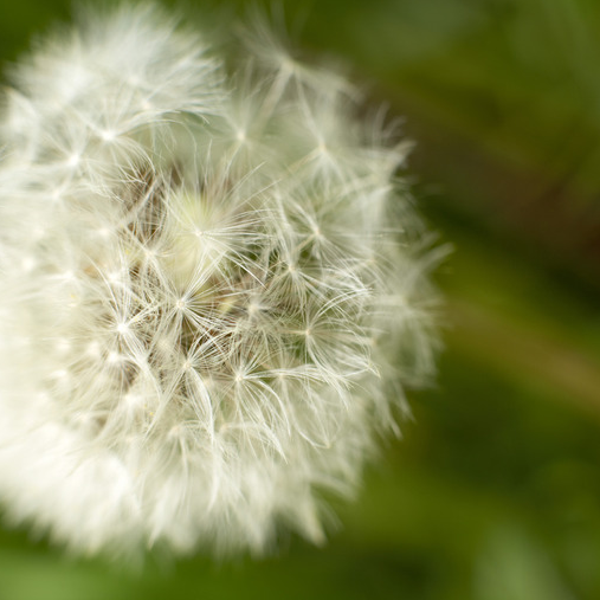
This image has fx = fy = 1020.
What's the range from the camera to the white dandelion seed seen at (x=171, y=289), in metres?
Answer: About 0.076 metres.
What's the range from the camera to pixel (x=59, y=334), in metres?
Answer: About 0.080 metres.
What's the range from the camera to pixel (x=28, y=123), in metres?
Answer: About 0.082 metres.
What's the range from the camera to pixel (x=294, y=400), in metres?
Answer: About 0.079 metres.
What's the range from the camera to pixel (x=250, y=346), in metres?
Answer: About 0.077 metres.
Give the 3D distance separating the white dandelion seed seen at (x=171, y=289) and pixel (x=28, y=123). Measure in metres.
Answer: About 0.019 metres.
